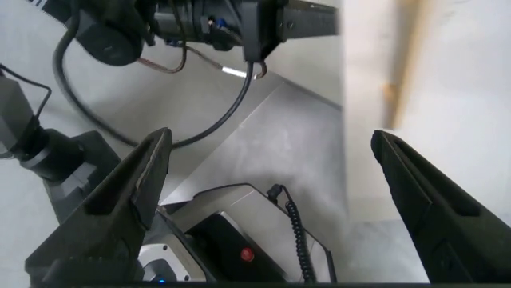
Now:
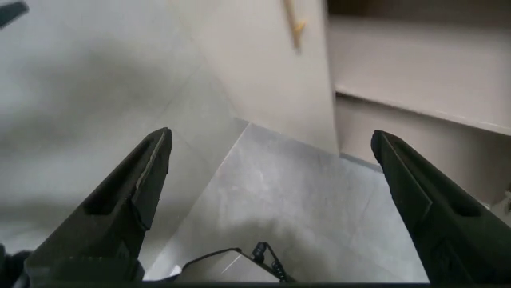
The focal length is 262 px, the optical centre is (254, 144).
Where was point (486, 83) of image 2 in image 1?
out of view
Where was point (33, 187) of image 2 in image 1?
[68, 76]
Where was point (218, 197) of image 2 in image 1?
[238, 148]
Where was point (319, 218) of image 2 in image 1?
[339, 183]
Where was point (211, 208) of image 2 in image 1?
[230, 158]
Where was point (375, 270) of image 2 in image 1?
[389, 242]
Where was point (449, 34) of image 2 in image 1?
out of view
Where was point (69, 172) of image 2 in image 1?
[102, 71]
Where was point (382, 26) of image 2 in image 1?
out of view
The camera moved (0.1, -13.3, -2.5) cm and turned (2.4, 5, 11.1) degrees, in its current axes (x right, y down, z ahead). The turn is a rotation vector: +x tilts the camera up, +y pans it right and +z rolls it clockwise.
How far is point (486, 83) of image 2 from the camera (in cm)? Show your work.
Same point in image 1: out of view, so can't triangulate
Depth by eye ≈ 48.9 cm
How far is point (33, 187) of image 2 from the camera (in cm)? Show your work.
Same point in image 1: (68, 76)
Lens distortion: small
Corrected for the turn = (68, 76) rotated by (-2.4, -5, -11.1) degrees = (23, 125)
Disparity in y = 125 - 187 = -62 px
Pixels from centre = 125 - 144 = -19 px
Depth = (focal length × move down - pixels from centre × move ahead) / disparity = (262 × (-13.3) - (-19) × (-2.5)) / (-62) = (-3484.6 - 47.5) / (-62) = -3532.1 / (-62) = 57.0 cm
